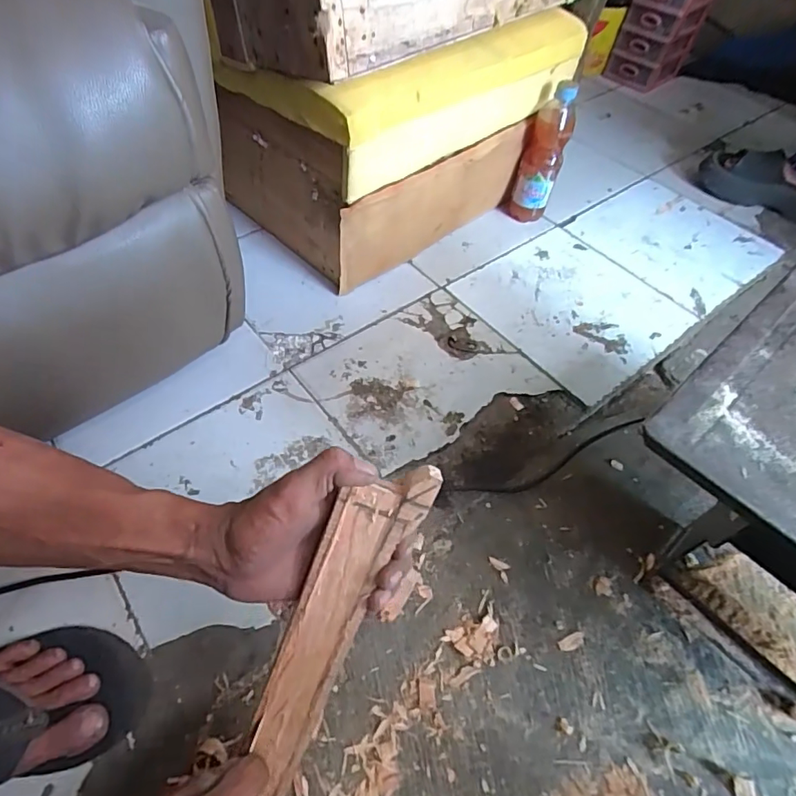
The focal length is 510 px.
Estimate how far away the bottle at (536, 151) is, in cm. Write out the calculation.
Opposite edges: (570, 80), (518, 221)
True size ≈ 26.0 cm
Size in the image = √((570 − 518)² + (221 − 80)²) = 150 px
Distance from the camera = focal length × true size ÷ size in the image = 510 × 26.0 ÷ 150 = 88.4 cm
